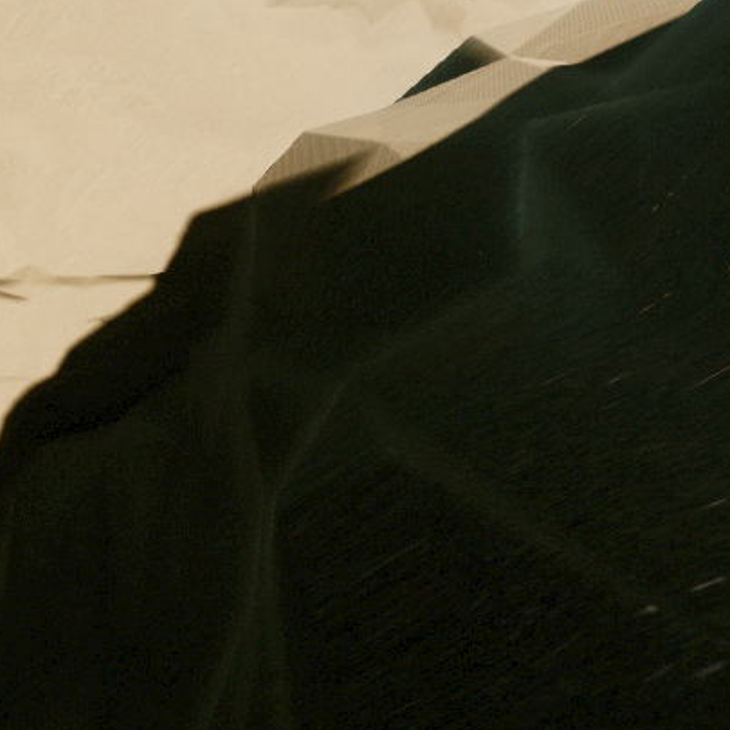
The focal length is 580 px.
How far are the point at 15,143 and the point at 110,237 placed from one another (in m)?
1.39

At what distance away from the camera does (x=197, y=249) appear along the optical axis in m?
7.29

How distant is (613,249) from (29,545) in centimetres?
645

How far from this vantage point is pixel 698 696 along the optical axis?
718 millimetres

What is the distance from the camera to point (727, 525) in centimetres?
85

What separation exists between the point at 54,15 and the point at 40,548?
5.70 metres

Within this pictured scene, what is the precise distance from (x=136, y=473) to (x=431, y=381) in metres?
4.69

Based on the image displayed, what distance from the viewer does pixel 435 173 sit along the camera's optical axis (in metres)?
3.08

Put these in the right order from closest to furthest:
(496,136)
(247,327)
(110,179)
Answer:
1. (496,136)
2. (247,327)
3. (110,179)

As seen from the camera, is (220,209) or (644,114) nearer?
(644,114)

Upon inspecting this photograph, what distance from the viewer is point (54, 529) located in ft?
20.1

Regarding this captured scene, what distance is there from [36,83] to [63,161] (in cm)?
86

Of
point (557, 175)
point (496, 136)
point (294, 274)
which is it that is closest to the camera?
point (557, 175)

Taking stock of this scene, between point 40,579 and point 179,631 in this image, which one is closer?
point 179,631

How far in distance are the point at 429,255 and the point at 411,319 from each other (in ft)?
1.23

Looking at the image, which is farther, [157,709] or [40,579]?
[40,579]

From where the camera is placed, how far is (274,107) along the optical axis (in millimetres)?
7103

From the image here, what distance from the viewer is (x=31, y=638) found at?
16.3 feet

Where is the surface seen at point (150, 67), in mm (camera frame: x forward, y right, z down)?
(6341, -2481, -3449)

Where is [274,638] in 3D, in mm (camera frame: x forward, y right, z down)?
(1821, -271, 811)

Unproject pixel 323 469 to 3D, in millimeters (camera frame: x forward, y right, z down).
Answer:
(1508, -106, 260)

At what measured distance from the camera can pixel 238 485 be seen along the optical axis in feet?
14.7

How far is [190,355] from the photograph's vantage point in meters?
8.45
